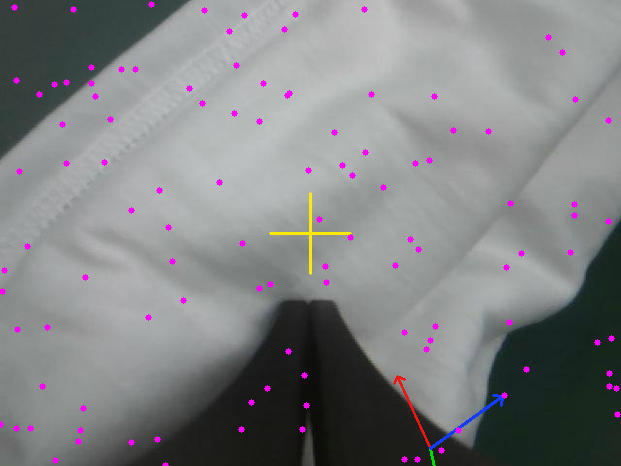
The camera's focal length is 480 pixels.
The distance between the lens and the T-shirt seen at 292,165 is 11.8 centimeters.
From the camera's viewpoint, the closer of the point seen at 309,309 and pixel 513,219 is the point seen at 309,309.
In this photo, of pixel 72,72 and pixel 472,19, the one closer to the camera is pixel 72,72.
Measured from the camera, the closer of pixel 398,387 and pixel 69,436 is pixel 69,436.
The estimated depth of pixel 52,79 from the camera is 10.1 centimeters.
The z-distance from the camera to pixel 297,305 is 11.2 centimeters.
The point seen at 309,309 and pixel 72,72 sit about 7.3 centimeters from each other.
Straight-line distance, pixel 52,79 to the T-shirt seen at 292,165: 5.5 centimeters.
